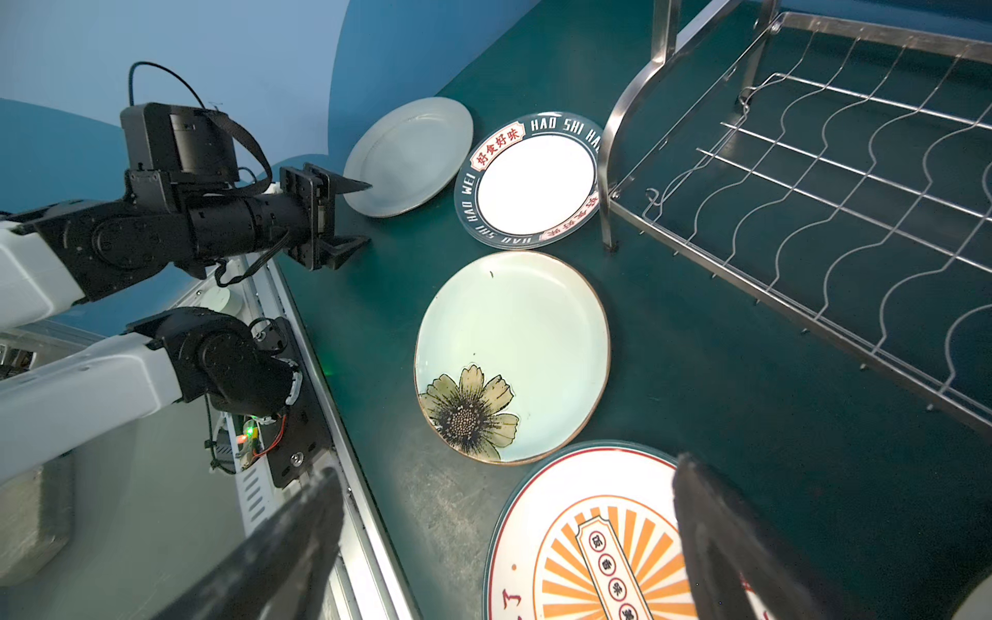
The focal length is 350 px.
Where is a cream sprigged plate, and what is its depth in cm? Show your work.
Position in the image: (511, 365)
Opposite edges: (512, 252), (512, 463)
Apparent size = 463 - 252 = 211 px
Real size: about 20.0 cm
Depth = focal length * real size / apparent size = 350 * 20.0 / 211 = 33.2 cm
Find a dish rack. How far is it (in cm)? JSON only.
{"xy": [814, 182], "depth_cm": 32.5}
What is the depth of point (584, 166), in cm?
42.9
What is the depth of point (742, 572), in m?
0.071
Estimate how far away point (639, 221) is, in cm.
28.3
